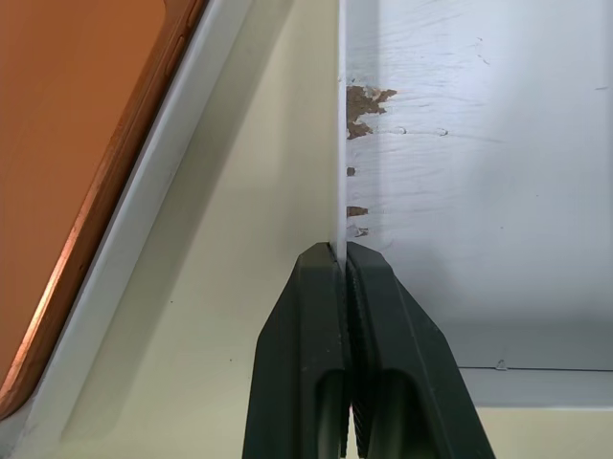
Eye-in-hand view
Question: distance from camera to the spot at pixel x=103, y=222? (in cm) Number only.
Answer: 9

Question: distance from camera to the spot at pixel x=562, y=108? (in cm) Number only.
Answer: 11

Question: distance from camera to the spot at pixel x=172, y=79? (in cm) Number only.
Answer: 10

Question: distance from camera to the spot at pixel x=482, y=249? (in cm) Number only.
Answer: 11

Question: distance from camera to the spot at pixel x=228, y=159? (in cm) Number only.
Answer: 12

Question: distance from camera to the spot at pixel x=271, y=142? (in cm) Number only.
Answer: 12

